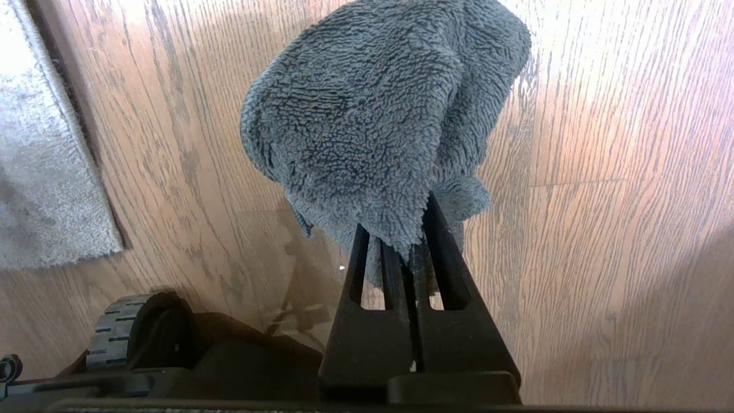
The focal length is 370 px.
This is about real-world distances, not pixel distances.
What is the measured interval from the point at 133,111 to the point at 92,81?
52 mm

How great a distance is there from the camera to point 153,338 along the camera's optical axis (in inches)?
18.20

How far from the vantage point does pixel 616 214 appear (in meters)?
0.483

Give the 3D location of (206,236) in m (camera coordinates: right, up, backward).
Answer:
(-0.224, -0.039, -0.500)

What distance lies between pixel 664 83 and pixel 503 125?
19.2 centimetres

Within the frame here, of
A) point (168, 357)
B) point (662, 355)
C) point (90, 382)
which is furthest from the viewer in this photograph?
point (662, 355)

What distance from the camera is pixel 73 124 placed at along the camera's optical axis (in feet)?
1.392

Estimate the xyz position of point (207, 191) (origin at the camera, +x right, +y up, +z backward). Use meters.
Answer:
(-0.211, 0.021, -0.476)

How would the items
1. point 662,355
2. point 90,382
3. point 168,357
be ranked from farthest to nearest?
1. point 662,355
2. point 168,357
3. point 90,382

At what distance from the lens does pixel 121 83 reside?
1.389ft

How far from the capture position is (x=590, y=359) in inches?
22.82

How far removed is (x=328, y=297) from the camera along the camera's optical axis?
53.3cm

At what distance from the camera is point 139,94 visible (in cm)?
42.9

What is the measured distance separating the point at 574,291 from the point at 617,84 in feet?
0.932

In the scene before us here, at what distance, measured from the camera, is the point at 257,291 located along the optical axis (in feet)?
1.747

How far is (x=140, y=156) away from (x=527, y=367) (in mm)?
637

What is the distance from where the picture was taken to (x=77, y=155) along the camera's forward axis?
0.438m

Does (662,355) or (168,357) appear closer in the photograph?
(168,357)

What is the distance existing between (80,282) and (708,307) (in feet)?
3.069

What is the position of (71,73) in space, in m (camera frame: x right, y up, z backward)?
(-0.344, 0.155, -0.418)

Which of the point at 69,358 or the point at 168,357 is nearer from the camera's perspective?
the point at 168,357

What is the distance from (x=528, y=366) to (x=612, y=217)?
26.7 cm

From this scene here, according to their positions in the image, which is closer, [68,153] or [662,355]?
[68,153]
